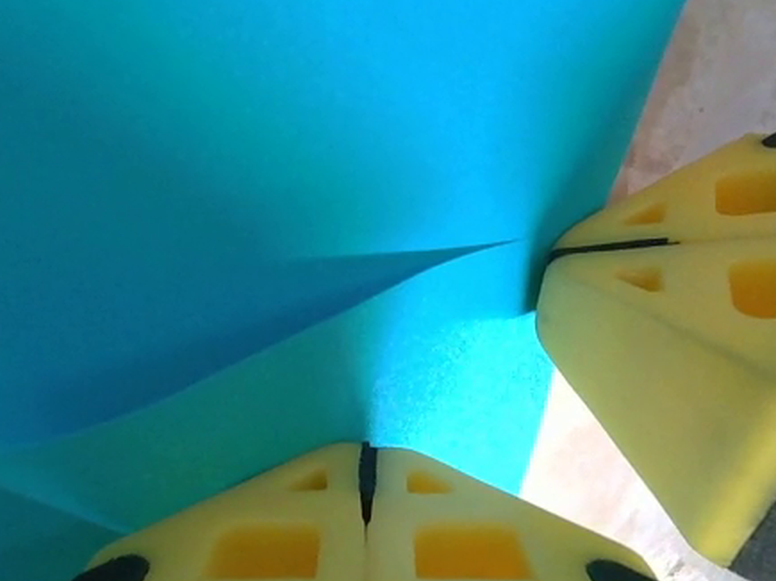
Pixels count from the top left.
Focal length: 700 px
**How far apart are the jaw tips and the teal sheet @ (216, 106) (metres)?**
My estimate: 0.058 metres.

